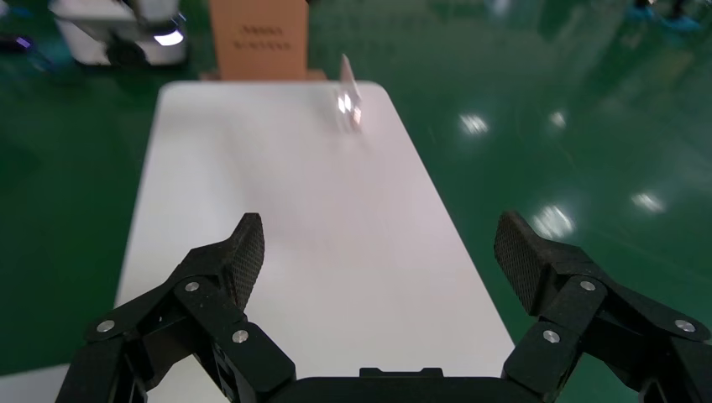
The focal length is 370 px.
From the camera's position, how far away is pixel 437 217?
26.82 inches

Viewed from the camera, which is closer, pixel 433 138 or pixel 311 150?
pixel 311 150

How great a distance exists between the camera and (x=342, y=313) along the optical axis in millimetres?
550

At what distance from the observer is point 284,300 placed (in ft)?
1.818

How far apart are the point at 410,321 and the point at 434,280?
0.276ft

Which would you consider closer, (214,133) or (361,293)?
(361,293)

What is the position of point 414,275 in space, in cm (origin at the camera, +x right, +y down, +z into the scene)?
(9.2, 11.6, 60.2)

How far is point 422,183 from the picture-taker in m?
0.728

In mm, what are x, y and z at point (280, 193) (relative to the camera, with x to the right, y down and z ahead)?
(-146, -22, 686)

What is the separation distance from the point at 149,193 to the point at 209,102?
0.959 ft

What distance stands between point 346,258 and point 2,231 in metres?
1.130

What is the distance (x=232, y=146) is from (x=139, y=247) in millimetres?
270

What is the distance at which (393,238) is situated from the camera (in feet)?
2.102

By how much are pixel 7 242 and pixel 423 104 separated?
5.388 ft

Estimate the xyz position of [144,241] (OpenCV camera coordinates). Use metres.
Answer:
(-0.352, 0.060, 0.601)

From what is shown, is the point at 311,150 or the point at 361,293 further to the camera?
the point at 311,150

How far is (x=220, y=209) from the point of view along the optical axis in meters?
0.652

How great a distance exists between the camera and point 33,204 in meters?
1.140

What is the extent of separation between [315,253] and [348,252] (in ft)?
0.180

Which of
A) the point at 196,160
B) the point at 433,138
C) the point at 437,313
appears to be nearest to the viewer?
the point at 437,313

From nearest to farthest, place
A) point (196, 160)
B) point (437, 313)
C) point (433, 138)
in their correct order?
point (437, 313) → point (196, 160) → point (433, 138)

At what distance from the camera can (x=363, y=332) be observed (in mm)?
534

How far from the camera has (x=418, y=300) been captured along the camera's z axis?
0.575 m
